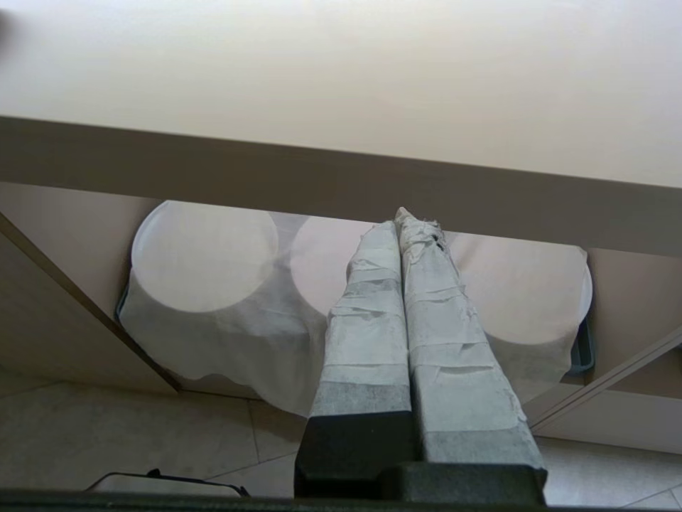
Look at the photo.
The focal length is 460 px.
Query: distance from camera to the point at [277, 417]?
Result: 110.8 cm
Query: Which is farther away in this picture, the point at [651, 69] or the point at [620, 434]?
Result: the point at [620, 434]
Query: From the camera's point of view, which is nearer: the point at [603, 27] or the point at [20, 407]?
Result: the point at [603, 27]
Query: Is the separation between the point at [25, 142] and the camera under 20 cm?
Result: no
Query: Checking: how far is the point at [410, 51] from the point at [20, 407]?
Result: 125.0 cm
Query: Is the point at [410, 51] in excess of 30 cm from the lens?
Result: yes
